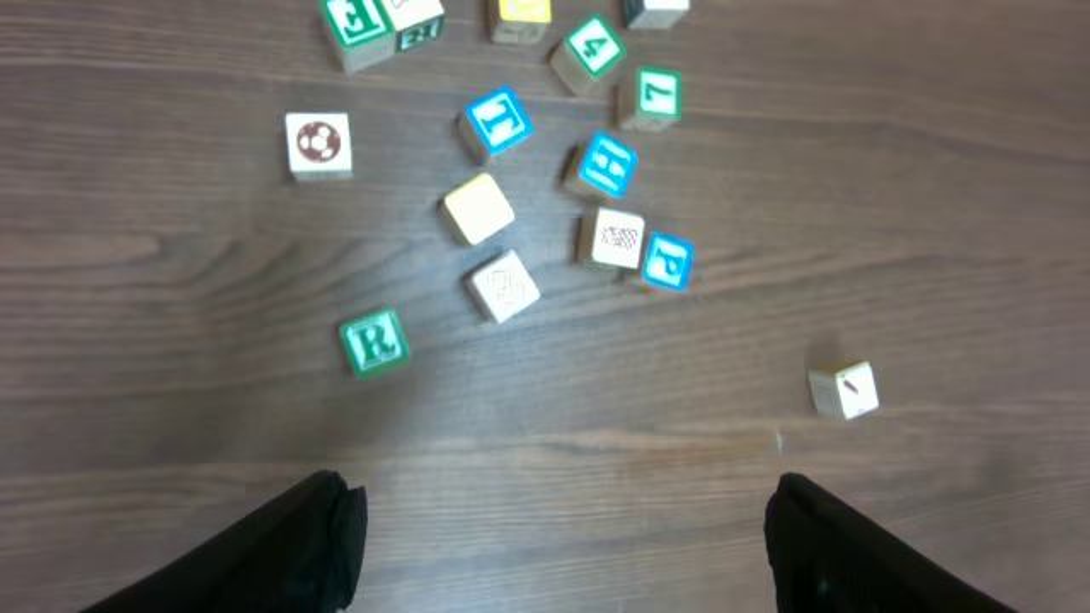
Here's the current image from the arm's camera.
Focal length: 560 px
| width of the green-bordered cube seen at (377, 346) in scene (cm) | 3.0 |
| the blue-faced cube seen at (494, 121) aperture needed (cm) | 3.6 |
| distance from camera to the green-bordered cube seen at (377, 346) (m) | 0.294 |
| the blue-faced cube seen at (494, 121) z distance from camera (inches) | 12.0 |
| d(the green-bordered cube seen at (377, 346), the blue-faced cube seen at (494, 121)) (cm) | 13.8 |
